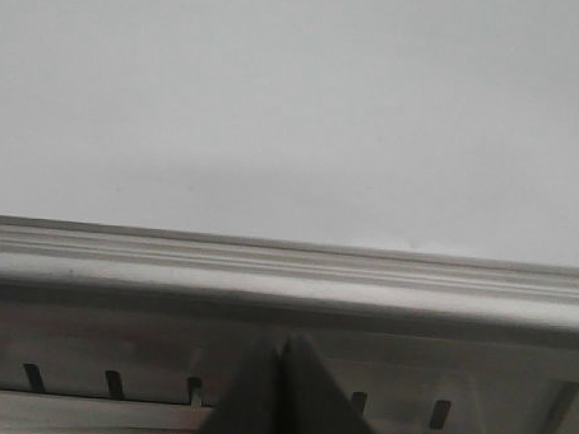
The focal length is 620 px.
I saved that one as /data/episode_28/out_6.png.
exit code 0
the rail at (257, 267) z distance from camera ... 189 millimeters
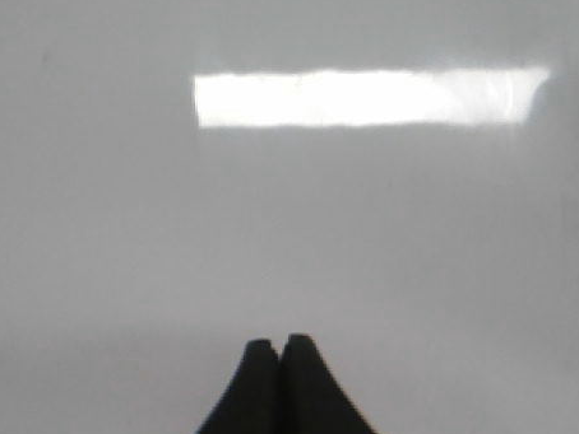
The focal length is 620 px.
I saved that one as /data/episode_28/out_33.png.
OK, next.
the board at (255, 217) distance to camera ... 242 millimeters
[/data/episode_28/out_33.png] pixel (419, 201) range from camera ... 244 millimeters
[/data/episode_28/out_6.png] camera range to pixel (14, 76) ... 198 millimeters
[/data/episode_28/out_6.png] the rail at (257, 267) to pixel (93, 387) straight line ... 169 millimeters
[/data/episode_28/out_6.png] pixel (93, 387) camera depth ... 315 millimeters
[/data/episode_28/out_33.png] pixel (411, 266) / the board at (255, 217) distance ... 62 millimeters
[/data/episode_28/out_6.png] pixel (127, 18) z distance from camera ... 199 millimeters
